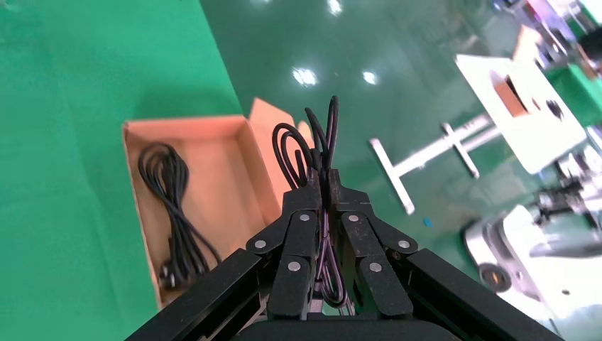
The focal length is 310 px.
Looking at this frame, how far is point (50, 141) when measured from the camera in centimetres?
38.6

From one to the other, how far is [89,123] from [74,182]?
0.291 ft

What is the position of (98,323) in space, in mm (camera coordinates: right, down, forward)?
(-223, 163, 334)

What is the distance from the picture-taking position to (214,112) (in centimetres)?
53.3

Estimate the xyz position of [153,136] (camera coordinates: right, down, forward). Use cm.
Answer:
(-21.1, -5.4, 43.5)

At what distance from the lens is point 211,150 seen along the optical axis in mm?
494

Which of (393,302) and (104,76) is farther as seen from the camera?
(104,76)

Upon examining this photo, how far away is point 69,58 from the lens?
44.2 centimetres

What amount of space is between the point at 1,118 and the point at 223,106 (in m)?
0.291

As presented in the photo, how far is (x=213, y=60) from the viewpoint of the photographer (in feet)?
1.906

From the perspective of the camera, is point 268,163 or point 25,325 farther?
point 268,163

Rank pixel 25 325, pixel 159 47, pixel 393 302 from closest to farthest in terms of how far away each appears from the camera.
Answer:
pixel 393 302
pixel 25 325
pixel 159 47

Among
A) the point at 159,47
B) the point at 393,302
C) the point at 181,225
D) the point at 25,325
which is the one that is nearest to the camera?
the point at 393,302

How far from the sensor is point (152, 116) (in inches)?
18.61

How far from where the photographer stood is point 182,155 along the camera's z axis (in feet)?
1.529

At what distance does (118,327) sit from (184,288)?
0.078 meters

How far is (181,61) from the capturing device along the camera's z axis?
0.542 m

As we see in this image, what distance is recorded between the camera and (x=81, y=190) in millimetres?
382

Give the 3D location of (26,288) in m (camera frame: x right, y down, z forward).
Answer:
(-0.285, 0.118, 0.316)

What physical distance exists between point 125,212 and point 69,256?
0.075m

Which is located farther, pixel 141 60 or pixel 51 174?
pixel 141 60

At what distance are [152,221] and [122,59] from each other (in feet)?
0.888

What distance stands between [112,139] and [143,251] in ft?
0.536
